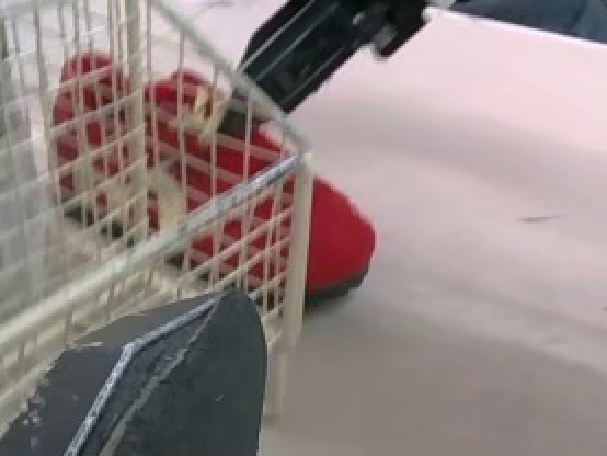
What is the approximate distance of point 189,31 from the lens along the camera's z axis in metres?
0.278

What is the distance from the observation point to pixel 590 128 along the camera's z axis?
547mm

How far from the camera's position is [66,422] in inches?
2.73

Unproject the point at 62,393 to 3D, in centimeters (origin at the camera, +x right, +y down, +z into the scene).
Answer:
(-1.9, 1.3, 7.3)

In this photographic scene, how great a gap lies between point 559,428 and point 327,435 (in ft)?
0.288

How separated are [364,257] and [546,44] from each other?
1.205ft

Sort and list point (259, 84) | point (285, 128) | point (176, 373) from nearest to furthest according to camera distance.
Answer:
point (176, 373), point (285, 128), point (259, 84)

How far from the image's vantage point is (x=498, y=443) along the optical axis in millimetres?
314

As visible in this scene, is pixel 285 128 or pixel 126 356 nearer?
pixel 126 356

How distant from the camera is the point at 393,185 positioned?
0.469 metres

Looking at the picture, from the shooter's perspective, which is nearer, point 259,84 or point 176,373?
point 176,373

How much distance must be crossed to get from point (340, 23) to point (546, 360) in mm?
162

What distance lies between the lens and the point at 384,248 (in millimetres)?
417

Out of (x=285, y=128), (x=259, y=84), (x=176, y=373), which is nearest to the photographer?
(x=176, y=373)

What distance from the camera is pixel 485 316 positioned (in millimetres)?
377

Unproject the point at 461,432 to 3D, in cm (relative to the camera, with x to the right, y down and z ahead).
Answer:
(5.8, 7.5, 31.8)

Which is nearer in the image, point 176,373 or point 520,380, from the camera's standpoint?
point 176,373

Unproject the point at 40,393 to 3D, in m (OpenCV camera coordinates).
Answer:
(-0.020, 0.013, 0.074)

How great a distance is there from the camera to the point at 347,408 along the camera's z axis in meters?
0.328

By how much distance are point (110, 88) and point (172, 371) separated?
0.258 m

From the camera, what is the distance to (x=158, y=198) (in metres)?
0.341

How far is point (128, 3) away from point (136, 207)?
84 millimetres
